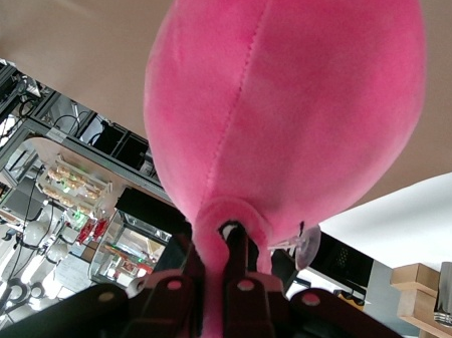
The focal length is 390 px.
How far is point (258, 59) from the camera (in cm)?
15.3
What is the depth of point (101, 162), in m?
1.87
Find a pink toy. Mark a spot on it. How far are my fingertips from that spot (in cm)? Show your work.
Where the fingertips would meet: pixel (219, 273), depth ≈ 16.4 cm
Pink toy: pixel (284, 82), depth ≈ 15.2 cm
Forward = object depth − fingertip depth = 15.2 − 16.4 = -1.2 cm
Right of the fingertips ≈ 2.6 cm
Down from the fingertips ≈ -7.9 cm
Distance = √(forward² + right² + down²) = √((-1.2)² + 2.6² + (-7.9)²) = 8.4 cm
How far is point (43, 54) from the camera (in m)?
1.12
